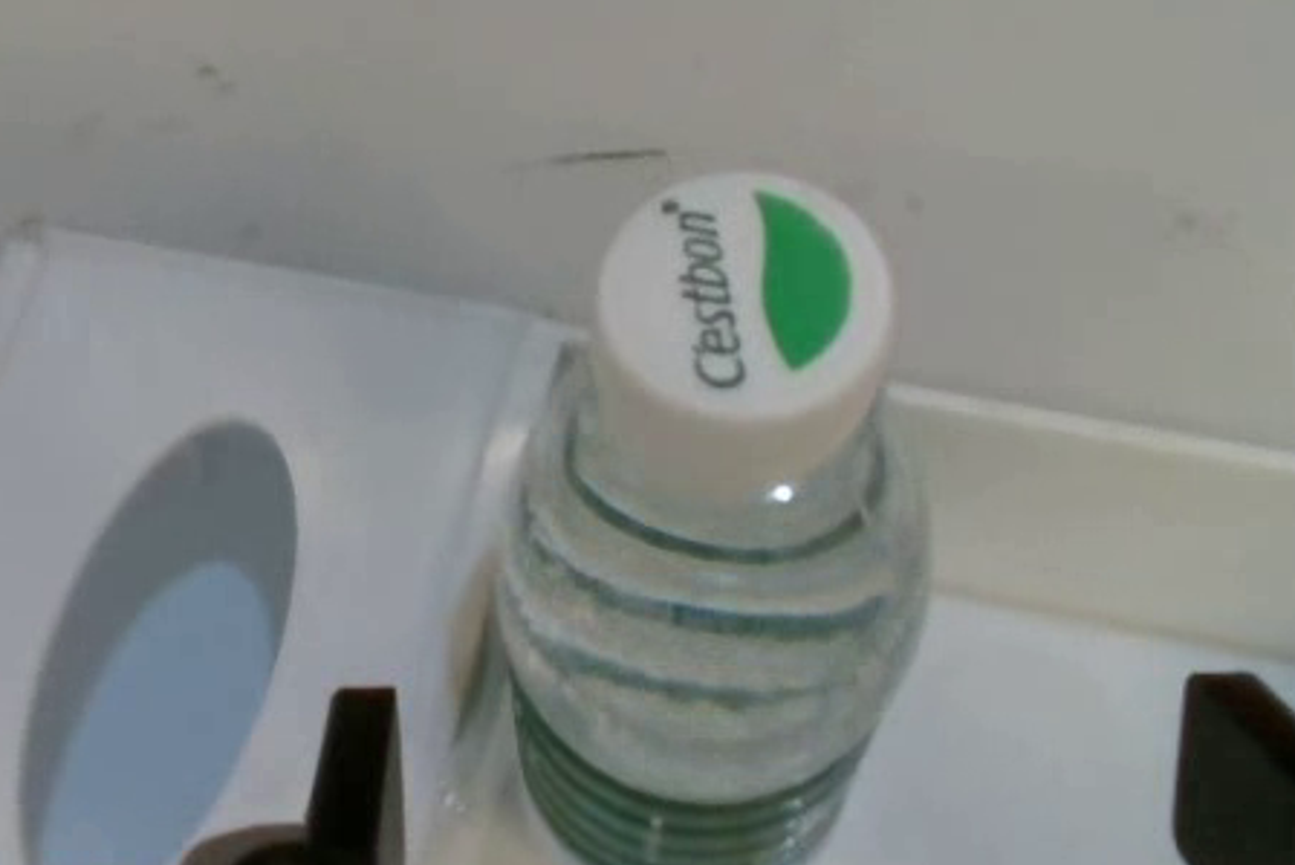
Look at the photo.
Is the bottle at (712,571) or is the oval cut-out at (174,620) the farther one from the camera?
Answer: I think the oval cut-out.
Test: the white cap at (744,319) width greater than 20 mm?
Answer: yes
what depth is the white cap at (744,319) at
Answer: Maybe 181 mm.
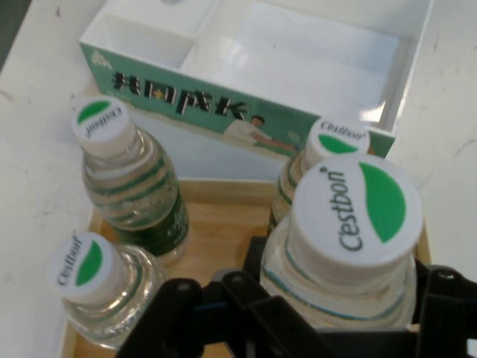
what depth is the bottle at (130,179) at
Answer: Maybe 277 mm.
